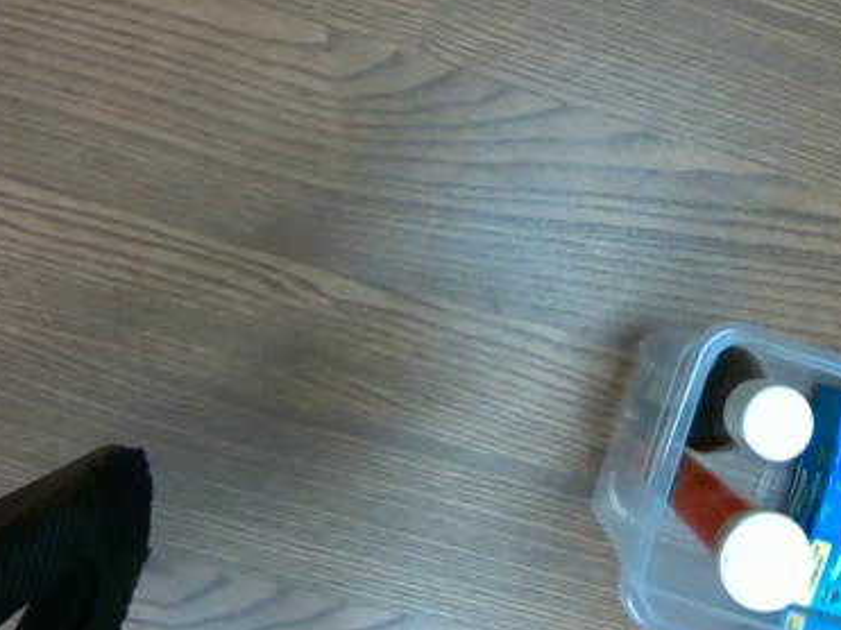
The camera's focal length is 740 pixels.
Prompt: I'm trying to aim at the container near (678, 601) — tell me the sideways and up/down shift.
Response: right 9 centimeters / down 25 centimeters

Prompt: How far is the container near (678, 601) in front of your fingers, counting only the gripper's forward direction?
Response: 17 centimeters

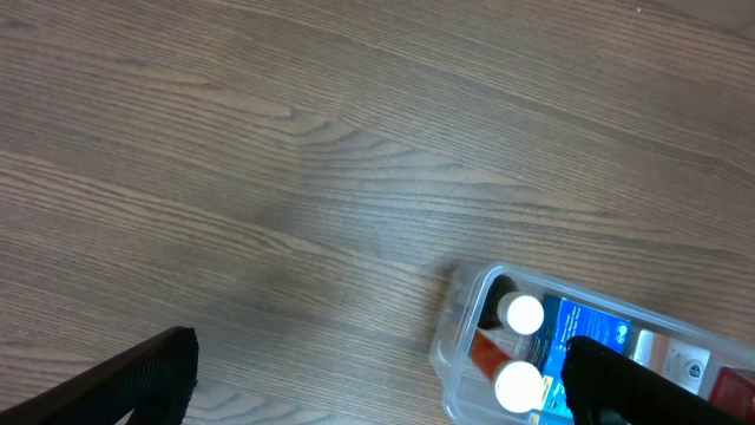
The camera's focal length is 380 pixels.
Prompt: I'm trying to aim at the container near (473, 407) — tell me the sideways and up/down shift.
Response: right 9 centimeters / down 24 centimeters

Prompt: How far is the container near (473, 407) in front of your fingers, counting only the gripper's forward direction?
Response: 17 centimeters

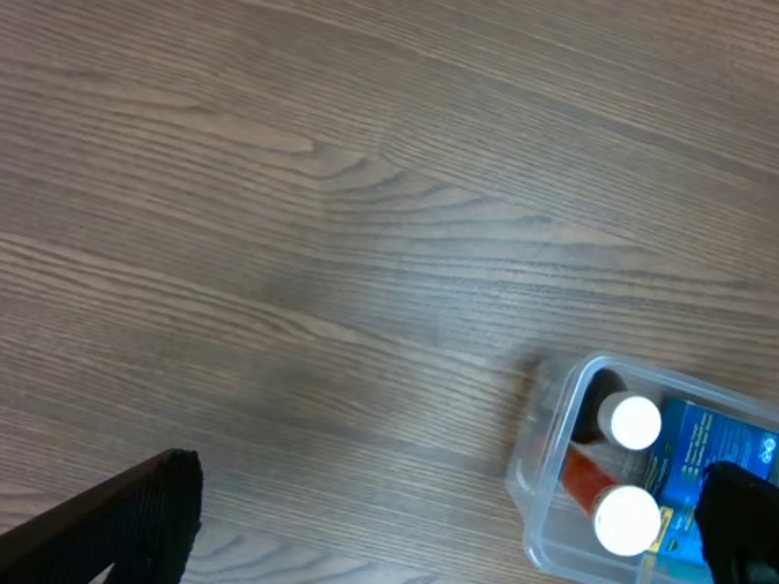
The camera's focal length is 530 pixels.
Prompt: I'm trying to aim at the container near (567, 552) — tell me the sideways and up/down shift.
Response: right 8 centimeters / down 23 centimeters

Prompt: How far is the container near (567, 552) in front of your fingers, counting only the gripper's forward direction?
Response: 16 centimeters

